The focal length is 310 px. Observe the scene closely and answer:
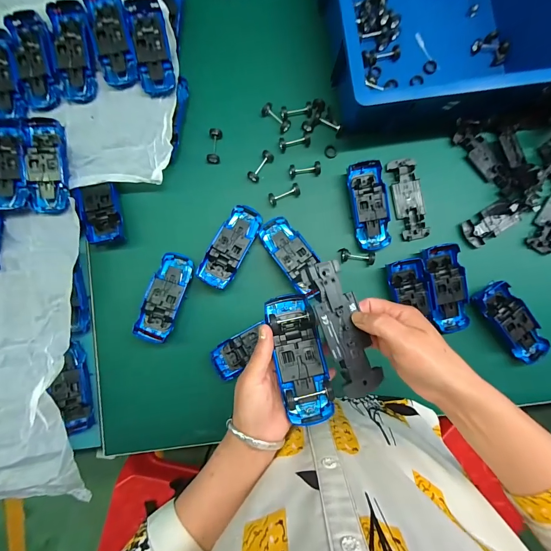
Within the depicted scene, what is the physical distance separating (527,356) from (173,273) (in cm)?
55.2

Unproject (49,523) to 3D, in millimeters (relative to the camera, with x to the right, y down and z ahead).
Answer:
(-913, 999, 1236)

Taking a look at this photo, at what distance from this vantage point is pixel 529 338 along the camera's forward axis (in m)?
0.485

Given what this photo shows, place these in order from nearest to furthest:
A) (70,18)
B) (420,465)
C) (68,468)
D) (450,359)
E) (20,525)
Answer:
(450,359)
(420,465)
(68,468)
(70,18)
(20,525)

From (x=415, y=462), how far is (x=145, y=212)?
19.23 inches

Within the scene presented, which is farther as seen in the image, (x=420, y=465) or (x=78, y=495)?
(x=78, y=495)

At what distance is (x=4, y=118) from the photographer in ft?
1.549

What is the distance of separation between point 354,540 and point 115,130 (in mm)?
557

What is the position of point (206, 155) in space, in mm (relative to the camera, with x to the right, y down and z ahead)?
(-109, -190, 492)

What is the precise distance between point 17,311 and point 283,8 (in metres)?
0.652

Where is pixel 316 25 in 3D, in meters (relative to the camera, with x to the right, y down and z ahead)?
(0.070, -0.433, 0.547)

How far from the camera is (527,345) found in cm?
48.5

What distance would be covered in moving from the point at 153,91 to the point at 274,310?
388 mm

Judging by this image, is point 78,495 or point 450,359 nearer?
point 450,359

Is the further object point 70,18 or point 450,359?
point 70,18

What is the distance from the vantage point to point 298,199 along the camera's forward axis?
50.8cm

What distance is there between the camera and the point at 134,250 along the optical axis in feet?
1.654

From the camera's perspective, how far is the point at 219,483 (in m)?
0.282

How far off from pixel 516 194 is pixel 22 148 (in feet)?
2.509

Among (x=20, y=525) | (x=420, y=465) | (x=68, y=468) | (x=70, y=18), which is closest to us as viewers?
(x=420, y=465)

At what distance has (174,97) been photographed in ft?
1.564

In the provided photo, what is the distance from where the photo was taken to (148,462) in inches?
31.54

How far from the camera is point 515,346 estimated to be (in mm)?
472
